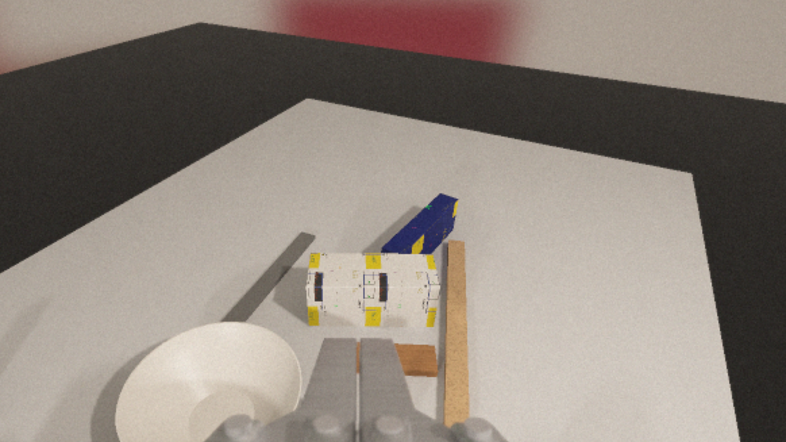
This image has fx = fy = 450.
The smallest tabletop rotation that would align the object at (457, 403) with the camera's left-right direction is 84°.
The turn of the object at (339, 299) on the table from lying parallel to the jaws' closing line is 1°.
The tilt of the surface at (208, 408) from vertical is 90°.
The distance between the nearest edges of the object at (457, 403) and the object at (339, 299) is 1.3 centimetres.
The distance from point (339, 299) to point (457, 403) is 15.7 centimetres.
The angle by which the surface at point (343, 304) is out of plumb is 0°.
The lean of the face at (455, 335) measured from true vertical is 90°.
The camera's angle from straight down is 56°.
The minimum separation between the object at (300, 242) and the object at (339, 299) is 4.7 centimetres.
